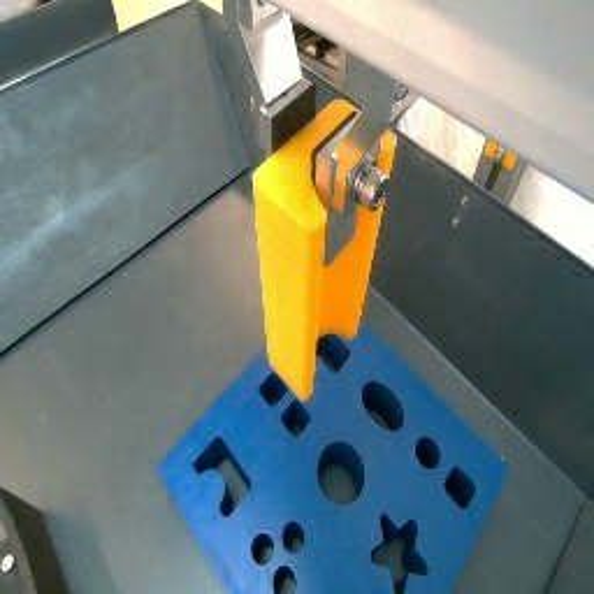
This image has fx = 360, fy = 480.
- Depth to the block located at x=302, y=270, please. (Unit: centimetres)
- It's roughly 12.9 centimetres from the lens.
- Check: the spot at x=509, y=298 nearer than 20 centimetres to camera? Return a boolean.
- False
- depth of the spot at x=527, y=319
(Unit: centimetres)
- The spot at x=527, y=319 sits about 35.1 centimetres away.
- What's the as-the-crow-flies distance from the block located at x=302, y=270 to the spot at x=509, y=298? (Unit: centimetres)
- approx 31.3 centimetres
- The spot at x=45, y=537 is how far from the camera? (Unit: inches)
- Looks like 13.4 inches.
